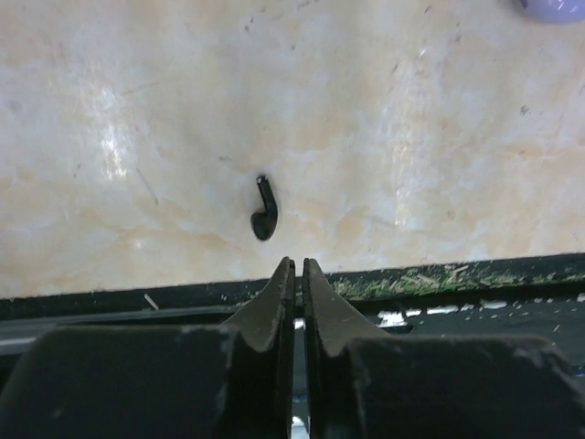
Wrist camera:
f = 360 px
> How far should the end effector advance along its axis to be level with the black earbud in m? Number only.
0.039
> If the gripper were to line up with the black earbud, would it shift left or right?
left
